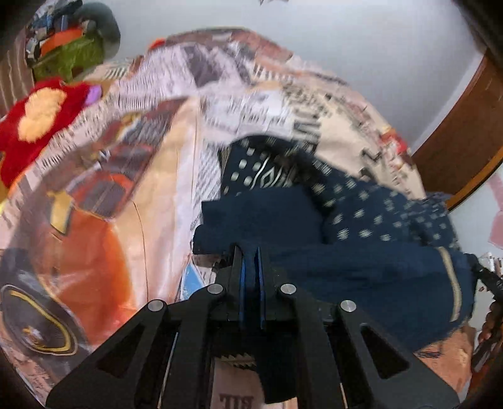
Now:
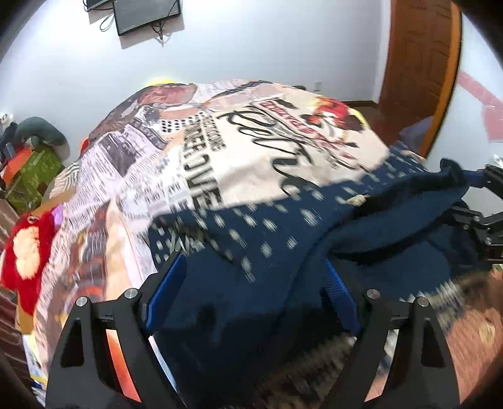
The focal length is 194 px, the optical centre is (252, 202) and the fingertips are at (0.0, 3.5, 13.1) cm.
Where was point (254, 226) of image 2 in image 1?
[352, 192]
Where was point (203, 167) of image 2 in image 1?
[310, 120]
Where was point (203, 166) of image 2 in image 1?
[310, 119]
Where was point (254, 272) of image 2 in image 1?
[349, 230]
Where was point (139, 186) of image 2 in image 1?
[239, 100]
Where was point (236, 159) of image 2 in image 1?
[340, 132]
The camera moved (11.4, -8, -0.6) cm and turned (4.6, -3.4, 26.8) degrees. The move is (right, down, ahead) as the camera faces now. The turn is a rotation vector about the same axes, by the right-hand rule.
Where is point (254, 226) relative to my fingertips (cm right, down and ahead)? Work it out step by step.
Same point in image 1: (352, 192)
Lens distortion: too large to triangulate
Depth ≈ 20.9 cm
Right of the camera = (x − centre x) × depth ÷ focal length = (254 − 252) × 20.9 ÷ 194 = 0.2 cm
Down from the camera = (y − centre y) × depth ÷ focal length = (226 − 202) × 20.9 ÷ 194 = 2.6 cm
Offset = (right, down, depth) − fingertips = (0.2, 2.6, 20.9) − (0.0, 3.5, 13.1) = (0.2, -0.9, 7.8) cm
Between the fingers? no
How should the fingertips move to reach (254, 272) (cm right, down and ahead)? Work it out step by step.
Same point in image 1: (349, 230)
Lens distortion: too large to triangulate
Depth ≈ 18.5 cm
Right of the camera ≈ 0.2 cm
Down from the camera ≈ 7.0 cm
Offset = (right, down, depth) − fingertips = (0.2, 7.0, 18.5) − (0.0, 3.5, 13.1) = (0.2, 3.5, 5.4) cm
Between the fingers? no
